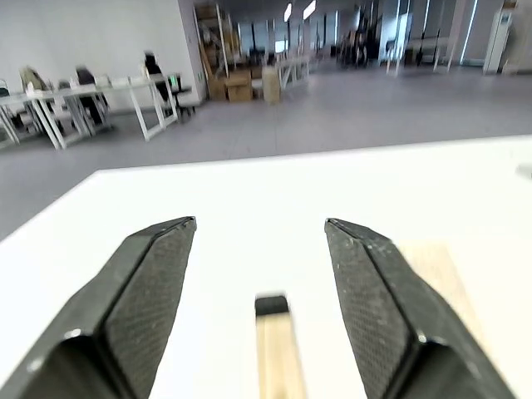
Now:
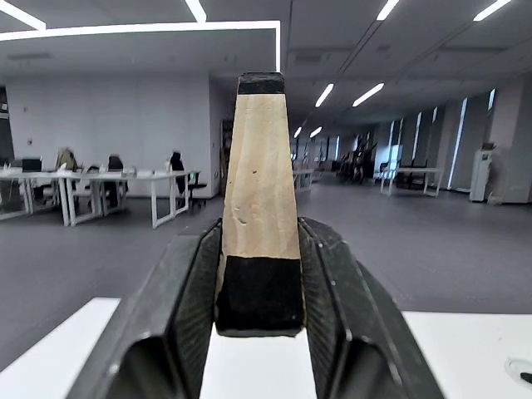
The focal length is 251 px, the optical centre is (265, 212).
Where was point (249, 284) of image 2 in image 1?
moved
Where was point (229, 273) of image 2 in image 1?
moved
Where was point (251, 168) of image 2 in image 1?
out of view
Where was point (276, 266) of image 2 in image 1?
moved
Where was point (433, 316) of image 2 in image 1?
[443, 146]
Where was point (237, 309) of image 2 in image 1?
moved
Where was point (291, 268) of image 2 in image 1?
moved
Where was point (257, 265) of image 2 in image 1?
moved
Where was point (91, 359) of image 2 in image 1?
on the gripper
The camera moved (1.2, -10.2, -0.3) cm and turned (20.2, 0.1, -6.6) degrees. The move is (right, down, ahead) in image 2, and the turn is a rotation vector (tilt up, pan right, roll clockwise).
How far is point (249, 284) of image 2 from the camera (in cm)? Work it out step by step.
Same point in image 1: it moved, so can't triangulate
Depth ≈ 8.2 cm
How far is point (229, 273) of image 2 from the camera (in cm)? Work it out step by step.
Same point in image 1: it moved, so can't triangulate
Depth ≈ 8.4 cm
